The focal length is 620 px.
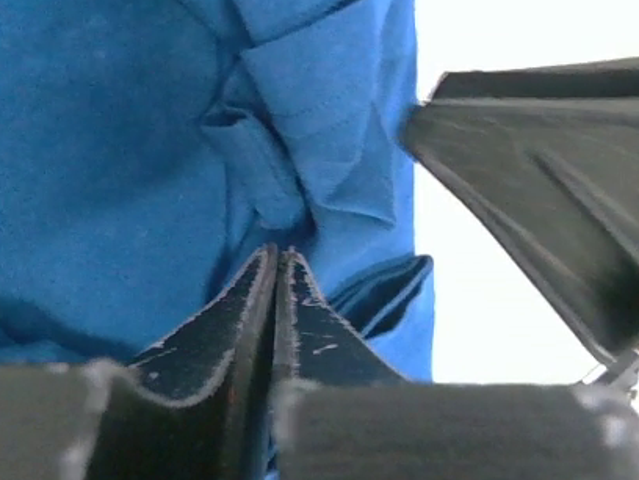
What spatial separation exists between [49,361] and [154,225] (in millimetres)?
49

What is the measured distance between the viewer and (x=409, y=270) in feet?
0.862

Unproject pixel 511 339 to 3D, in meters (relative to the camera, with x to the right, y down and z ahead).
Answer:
(0.118, 0.061, 0.386)

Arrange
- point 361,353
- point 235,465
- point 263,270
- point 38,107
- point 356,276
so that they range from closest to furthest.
point 235,465
point 361,353
point 263,270
point 38,107
point 356,276

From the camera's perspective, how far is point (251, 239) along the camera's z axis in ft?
0.668

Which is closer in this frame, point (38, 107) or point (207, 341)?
point (207, 341)

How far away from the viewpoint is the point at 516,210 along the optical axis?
0.159 meters

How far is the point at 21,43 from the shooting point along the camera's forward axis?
0.142 meters

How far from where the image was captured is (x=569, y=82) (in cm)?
16.5

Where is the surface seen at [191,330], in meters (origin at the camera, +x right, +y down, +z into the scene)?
(-0.020, 0.014, 0.095)

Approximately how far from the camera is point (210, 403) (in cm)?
5.7

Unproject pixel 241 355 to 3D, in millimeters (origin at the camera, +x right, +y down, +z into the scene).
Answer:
(-11, 16, 85)

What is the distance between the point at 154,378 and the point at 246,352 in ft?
0.054

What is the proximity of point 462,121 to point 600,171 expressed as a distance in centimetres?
3.4

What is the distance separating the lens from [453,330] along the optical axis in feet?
1.094

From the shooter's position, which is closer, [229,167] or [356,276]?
[229,167]

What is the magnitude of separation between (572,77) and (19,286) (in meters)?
0.162

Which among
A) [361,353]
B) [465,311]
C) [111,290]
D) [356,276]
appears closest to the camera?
[361,353]

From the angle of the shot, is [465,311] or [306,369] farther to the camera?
[465,311]

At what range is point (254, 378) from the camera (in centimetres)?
8.2

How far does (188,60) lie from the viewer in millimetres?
171

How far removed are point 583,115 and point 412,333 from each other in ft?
0.493

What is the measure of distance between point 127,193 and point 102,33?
0.046 metres
